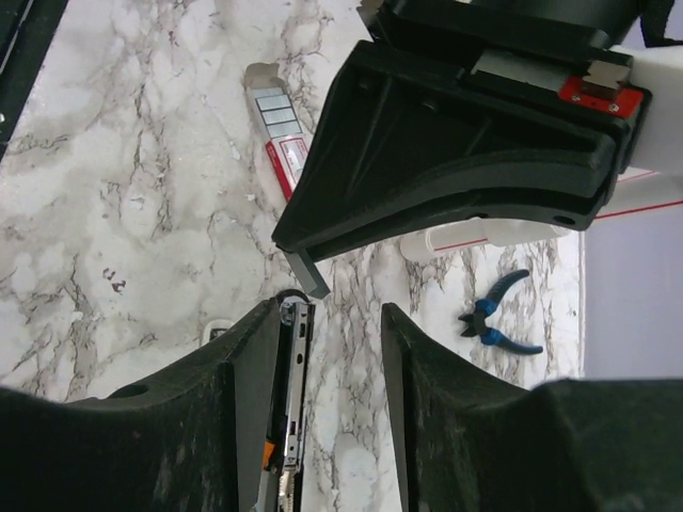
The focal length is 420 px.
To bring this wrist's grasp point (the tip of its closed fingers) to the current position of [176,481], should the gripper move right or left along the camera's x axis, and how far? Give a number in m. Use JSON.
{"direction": "left", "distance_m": 0.020}

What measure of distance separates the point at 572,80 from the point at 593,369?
628 millimetres

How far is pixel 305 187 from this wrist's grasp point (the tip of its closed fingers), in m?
0.06

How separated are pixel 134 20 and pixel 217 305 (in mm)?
251

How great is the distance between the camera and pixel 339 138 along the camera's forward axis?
0.17 m

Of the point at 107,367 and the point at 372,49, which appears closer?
the point at 372,49

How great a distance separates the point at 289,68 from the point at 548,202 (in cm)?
34.9

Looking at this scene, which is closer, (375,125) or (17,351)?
(375,125)

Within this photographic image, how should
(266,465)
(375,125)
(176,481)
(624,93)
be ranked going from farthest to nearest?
(266,465) → (375,125) → (624,93) → (176,481)

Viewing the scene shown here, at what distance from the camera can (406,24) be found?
14.4 centimetres

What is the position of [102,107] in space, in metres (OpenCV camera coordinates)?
(-0.191, -0.120, 0.326)

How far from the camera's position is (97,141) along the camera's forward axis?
0.32m

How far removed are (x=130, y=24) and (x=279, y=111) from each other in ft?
0.46

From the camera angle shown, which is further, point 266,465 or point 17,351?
point 266,465

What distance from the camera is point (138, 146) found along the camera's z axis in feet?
1.10

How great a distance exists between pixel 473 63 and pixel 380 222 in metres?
0.07

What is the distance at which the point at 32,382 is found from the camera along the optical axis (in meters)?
0.28

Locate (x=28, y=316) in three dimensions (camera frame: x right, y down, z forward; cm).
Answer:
(-21.5, 3.9, 28.1)

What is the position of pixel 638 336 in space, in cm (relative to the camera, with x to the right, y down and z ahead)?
(41.5, 11.0, 58.4)

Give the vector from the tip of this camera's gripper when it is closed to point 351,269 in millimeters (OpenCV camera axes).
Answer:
(13, -9, 277)

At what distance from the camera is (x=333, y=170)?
0.17m

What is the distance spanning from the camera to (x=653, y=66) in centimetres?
11.2

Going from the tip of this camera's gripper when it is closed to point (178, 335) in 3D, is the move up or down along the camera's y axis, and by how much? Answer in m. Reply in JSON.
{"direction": "down", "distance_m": 0.041}

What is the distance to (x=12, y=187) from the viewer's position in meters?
0.29

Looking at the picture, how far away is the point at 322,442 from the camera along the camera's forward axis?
38.0 cm

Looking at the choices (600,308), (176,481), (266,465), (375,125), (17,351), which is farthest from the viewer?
(600,308)

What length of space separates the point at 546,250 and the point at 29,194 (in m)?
0.61
